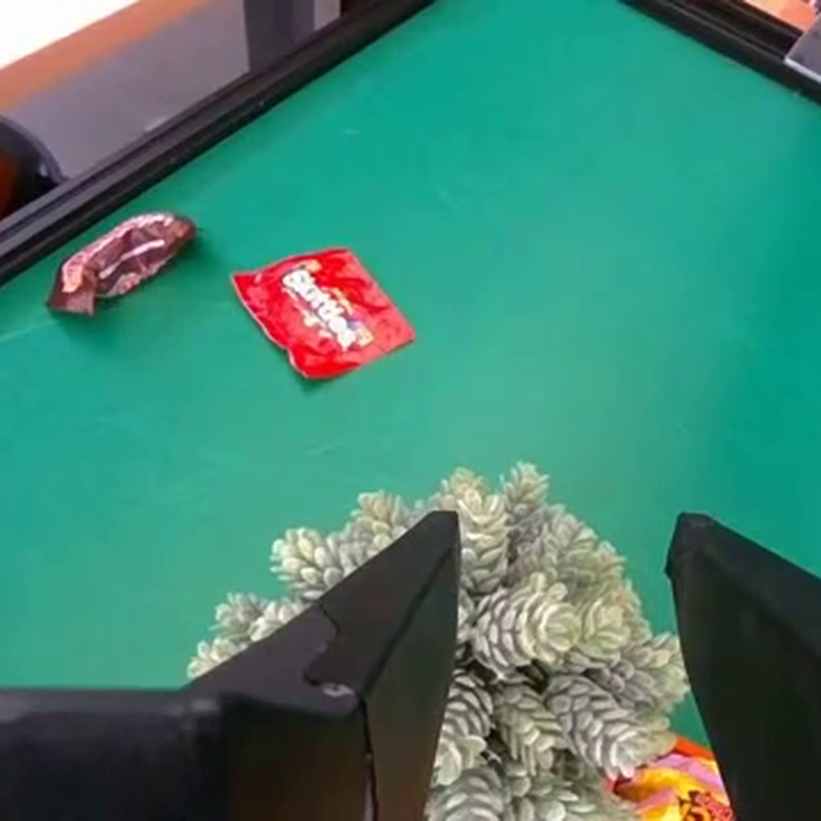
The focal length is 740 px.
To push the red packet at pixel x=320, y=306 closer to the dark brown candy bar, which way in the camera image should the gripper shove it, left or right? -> left
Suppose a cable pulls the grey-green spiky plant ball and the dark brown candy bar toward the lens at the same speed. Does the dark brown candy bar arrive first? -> no
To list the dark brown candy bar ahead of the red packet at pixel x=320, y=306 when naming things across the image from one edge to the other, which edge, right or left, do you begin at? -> left
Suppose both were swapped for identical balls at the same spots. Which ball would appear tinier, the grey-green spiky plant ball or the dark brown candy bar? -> the dark brown candy bar
